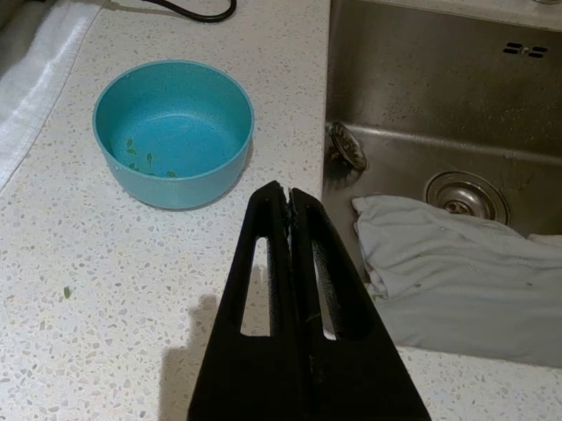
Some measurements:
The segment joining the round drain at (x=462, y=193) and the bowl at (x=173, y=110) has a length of 46.0 cm.
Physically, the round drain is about 11.5 cm in length.
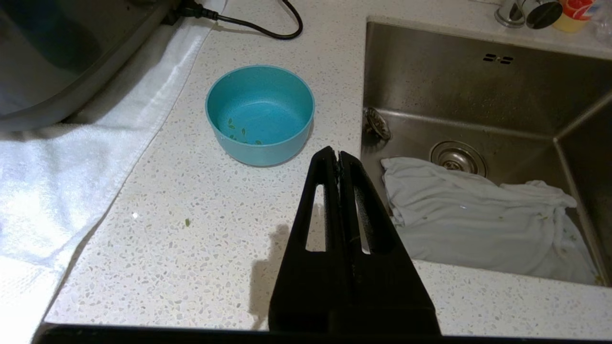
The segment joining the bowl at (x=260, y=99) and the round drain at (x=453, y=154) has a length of 45.7 cm.
